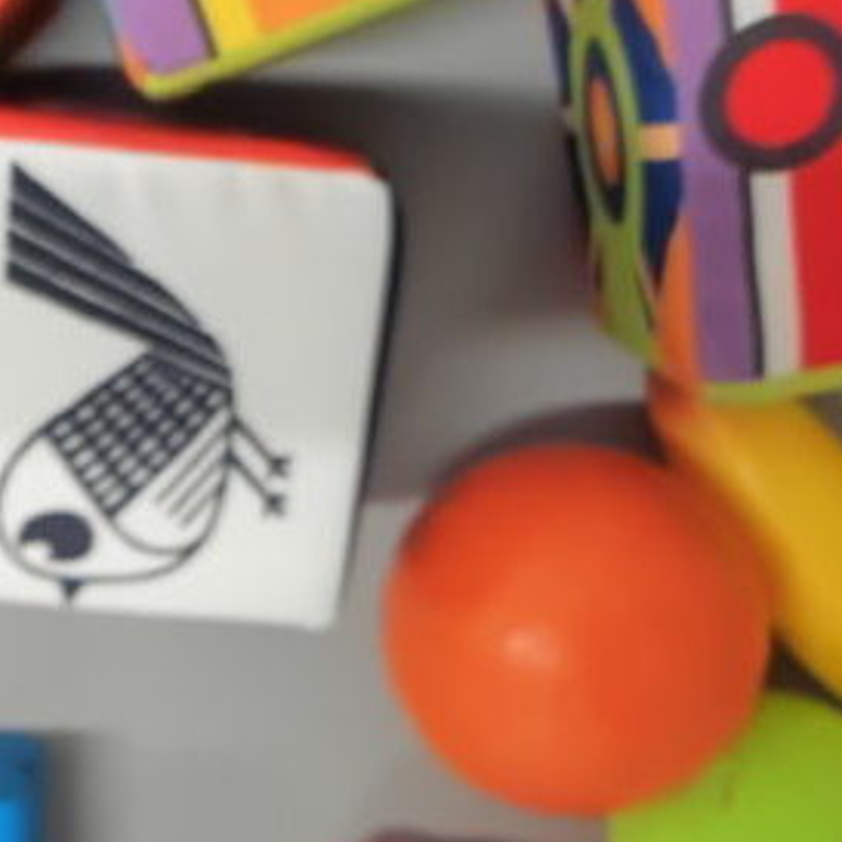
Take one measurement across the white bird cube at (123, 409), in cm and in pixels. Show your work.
Actual size ≈ 8.0 cm
Edges: (99, 609), (157, 128)
Size in pixels = √((157 - 99)² + (609 - 128)²) = 484 px
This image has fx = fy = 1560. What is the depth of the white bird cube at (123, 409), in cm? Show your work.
Depth = focal length × actual size / size in pixels = 1560 × 8.0 / 484 = 25.8 cm
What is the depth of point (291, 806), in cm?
36.0
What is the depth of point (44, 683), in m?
0.353
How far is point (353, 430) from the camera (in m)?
0.256
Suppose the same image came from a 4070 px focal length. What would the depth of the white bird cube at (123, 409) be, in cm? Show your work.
Depth = focal length × actual size / size in pixels = 4070 × 8.0 / 484 = 67.3 cm
